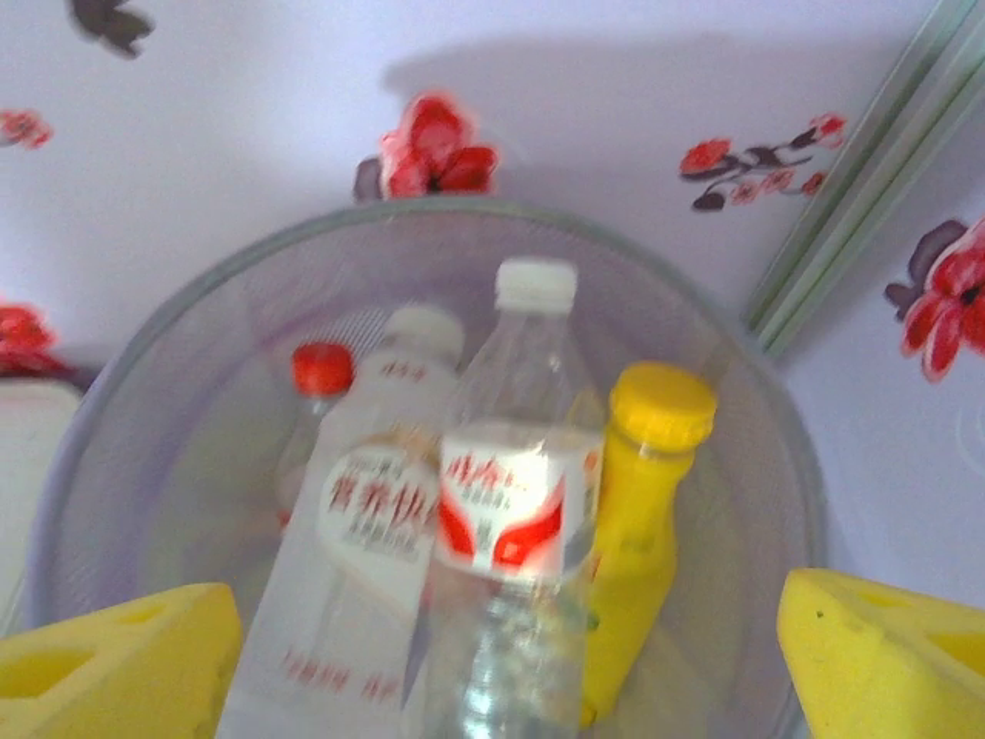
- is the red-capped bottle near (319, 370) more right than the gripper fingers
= No
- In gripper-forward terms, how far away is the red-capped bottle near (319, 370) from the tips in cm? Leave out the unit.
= 19.7
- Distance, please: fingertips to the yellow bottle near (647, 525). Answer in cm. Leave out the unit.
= 17.6
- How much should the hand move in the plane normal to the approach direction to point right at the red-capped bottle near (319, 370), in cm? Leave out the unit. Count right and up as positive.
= (-8.9, -5.1)
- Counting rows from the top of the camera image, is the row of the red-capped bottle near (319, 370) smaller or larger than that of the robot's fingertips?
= Smaller
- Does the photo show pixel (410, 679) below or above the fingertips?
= Below
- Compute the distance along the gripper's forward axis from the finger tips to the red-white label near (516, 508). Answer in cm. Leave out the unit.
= 10.6
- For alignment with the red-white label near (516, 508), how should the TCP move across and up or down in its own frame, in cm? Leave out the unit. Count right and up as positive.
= (0.5, -6.3)
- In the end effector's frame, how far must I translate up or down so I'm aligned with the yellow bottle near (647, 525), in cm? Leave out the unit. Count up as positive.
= -9.5
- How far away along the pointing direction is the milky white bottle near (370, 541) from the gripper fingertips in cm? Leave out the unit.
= 11.4
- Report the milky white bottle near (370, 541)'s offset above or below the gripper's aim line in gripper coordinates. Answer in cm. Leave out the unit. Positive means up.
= -8.6
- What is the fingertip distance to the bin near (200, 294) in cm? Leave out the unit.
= 20.2
